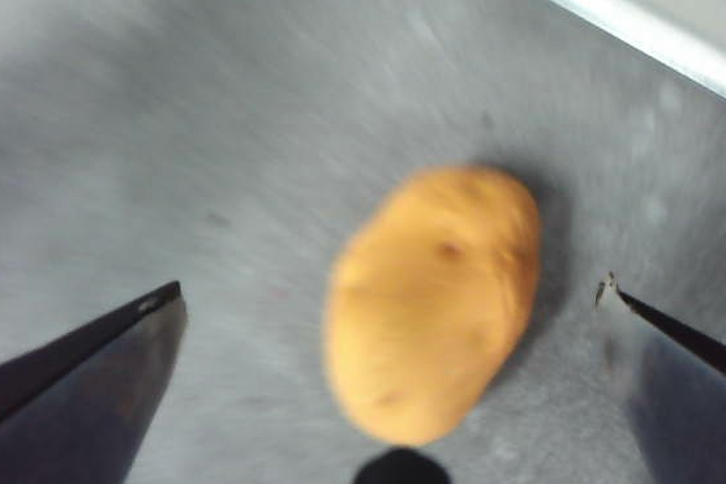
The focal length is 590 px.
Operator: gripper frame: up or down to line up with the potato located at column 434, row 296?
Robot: down
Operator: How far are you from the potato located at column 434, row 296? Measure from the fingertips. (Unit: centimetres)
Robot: 4.3 cm
